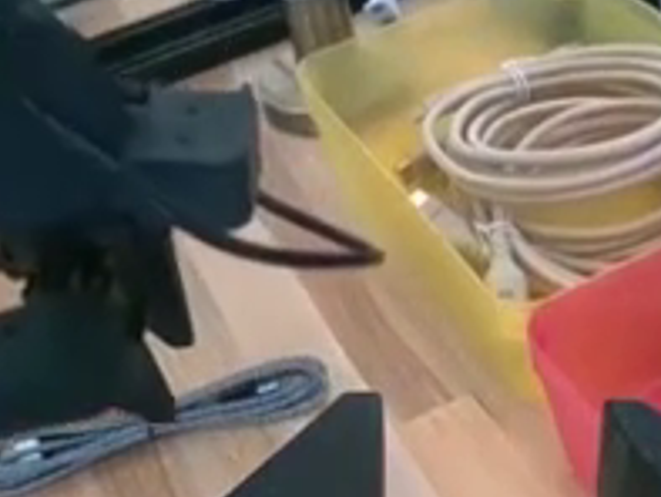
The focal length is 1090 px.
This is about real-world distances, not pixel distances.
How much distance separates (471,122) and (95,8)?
1.436 ft

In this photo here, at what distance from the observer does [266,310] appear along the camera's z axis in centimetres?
55.8

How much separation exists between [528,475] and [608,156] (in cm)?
14.8

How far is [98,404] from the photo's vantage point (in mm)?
380

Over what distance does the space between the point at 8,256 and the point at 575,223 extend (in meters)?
0.27

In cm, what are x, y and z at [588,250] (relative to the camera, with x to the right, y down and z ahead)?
(12.2, 0.1, 50.9)

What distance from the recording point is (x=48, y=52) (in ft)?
1.05

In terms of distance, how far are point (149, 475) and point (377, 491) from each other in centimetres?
41.4

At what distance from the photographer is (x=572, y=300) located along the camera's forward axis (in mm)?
422

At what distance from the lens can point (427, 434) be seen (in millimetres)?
473

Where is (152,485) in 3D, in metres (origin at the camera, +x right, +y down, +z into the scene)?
(-0.077, 0.103, 0.484)

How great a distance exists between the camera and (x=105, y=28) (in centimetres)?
82.9

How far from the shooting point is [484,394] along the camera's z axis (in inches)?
19.04

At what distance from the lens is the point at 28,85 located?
31.5cm

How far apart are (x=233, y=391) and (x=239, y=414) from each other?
0.01 metres

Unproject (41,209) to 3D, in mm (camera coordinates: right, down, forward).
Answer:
(-86, -11, 338)

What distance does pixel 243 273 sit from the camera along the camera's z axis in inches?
23.10
